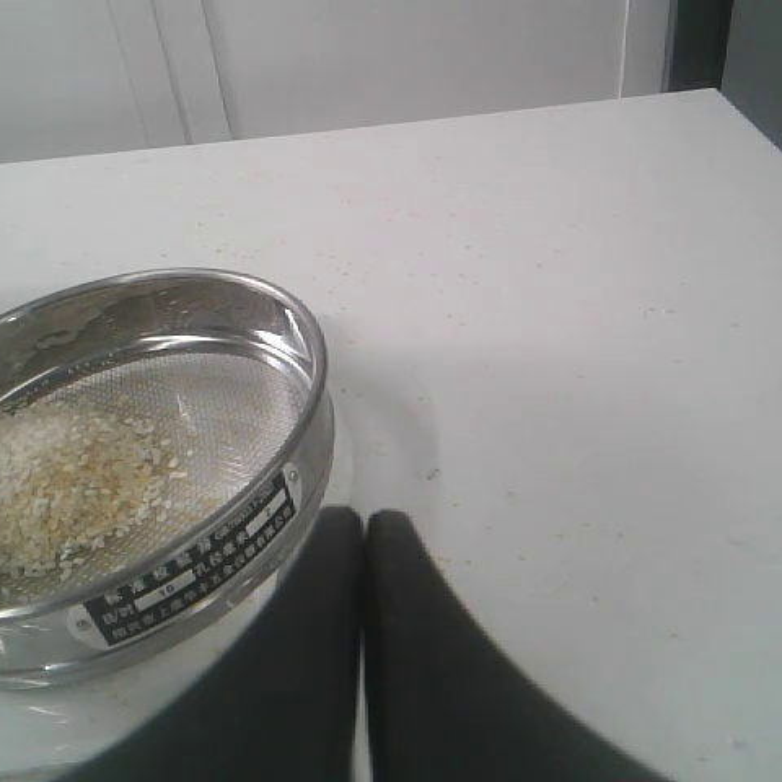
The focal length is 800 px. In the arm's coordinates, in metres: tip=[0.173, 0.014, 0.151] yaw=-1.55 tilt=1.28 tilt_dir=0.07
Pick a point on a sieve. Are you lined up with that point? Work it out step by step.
Sieve: pixel (88, 473)
Going straight down, the gripper lands: below the image
Error right in the image ≈ -0.137 m
Error up in the image ≈ 0.170 m
Image right, in the arm's axes = (cos(yaw), sin(yaw)) = (cos(-1.55), sin(-1.55)) = (0.021, -1.000)
Image up, in the arm's axes = (-sin(yaw), cos(yaw)) = (1.000, 0.021)
Move = error right × image right + error up × image up = -0.137 × (0.021, -1.000) + 0.170 × (1.000, 0.021) = (0.167, 0.141) m
Target = tip + move = (0.173, 0.014) + (0.167, 0.141) = (0.340, 0.155) m
Length of the move = √(0.167² + 0.141²) = 0.219 m
Lined up (within 0.02 m)? 0.219 ≥ 0.02, so no
